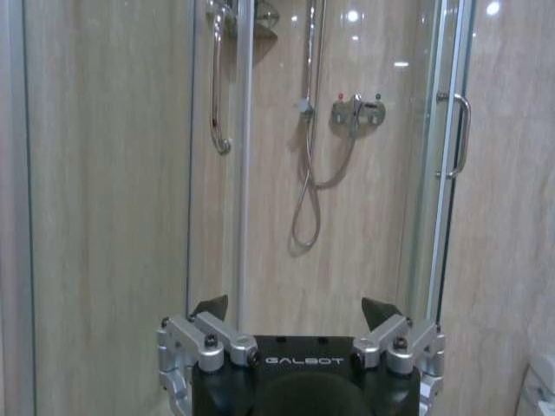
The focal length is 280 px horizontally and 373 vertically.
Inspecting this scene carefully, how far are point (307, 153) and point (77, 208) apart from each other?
0.83 meters

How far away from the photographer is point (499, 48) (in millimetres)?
1014

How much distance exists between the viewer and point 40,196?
1.812ft

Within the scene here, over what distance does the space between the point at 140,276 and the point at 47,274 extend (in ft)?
0.95

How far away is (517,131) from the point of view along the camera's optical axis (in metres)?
1.02

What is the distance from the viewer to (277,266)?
127.4 cm

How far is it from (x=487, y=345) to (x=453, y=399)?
0.681 feet

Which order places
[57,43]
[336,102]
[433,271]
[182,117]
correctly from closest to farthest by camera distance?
1. [57,43]
2. [433,271]
3. [182,117]
4. [336,102]

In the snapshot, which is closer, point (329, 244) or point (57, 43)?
point (57, 43)

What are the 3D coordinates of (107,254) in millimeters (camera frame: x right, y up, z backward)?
(-446, -86, -720)

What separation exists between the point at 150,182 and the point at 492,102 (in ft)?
3.92

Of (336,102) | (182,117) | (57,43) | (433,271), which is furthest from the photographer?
(336,102)

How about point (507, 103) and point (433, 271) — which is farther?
point (507, 103)

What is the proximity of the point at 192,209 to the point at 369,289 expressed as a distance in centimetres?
75.0

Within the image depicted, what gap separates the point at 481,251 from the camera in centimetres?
107.1

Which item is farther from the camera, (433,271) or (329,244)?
(329,244)

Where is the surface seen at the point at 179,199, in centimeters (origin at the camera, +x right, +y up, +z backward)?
(-36.6, 2.6, -100.3)

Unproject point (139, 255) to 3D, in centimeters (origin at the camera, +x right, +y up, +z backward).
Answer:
(-42.2, -10.1, -83.5)

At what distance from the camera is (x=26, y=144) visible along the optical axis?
535 millimetres

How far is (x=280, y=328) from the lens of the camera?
1.29 meters

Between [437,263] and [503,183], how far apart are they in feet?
1.74

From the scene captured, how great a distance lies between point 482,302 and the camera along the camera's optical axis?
108.0cm

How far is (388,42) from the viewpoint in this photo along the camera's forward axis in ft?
3.64
